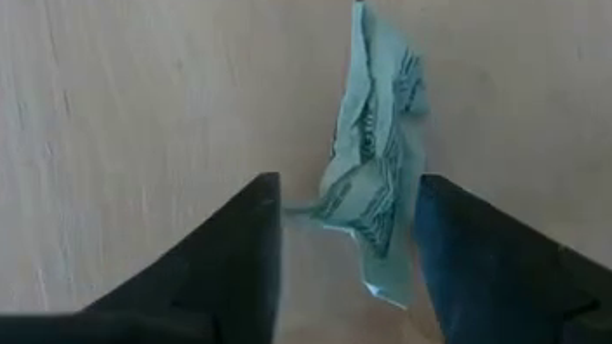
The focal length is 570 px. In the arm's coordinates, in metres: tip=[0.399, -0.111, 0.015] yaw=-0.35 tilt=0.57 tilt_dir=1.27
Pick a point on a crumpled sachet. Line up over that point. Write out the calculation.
Crumpled sachet: pixel (360, 216)
Where the gripper would land: (352, 198)
Error right in the image ≈ 0.000 m
Error up in the image ≈ -0.003 m
Image right, in the arm's axes = (cos(yaw), sin(yaw)) = (cos(-0.35), sin(-0.35)) = (0.939, -0.343)
Image up, in the arm's axes = (-sin(yaw), cos(yaw)) = (0.343, 0.939)
Move = error right × image right + error up × image up = 0.000 × (0.939, -0.343) + (-0.003) × (0.343, 0.939) = (-0.001, -0.003) m
New position = tip + move = (0.399, -0.111) + (-0.001, -0.003) = (0.398, -0.114) m
Distance to move = √((-0.001)² + (-0.003)²) = 0.003 m
Lined up to begin with (within 0.02 m)? 0.003 < 0.02, so yes
